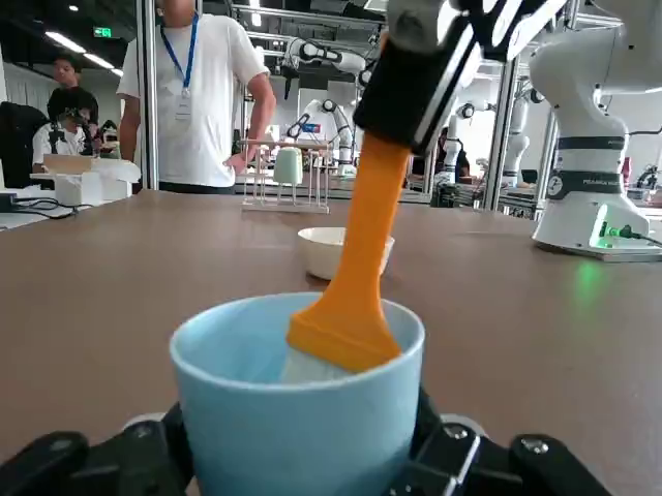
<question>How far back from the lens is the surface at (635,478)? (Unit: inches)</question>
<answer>I'd say 7.4 in.</answer>
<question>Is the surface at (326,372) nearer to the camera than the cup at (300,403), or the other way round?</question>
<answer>The cup at (300,403) is closest.</answer>
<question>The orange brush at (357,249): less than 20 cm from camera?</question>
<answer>Yes.</answer>
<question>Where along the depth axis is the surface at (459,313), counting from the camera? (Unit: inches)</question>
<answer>Somewhere near 15.3 in.</answer>
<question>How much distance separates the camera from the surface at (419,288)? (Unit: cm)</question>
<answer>46.0 cm from the camera.</answer>
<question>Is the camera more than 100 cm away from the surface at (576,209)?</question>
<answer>No.</answer>
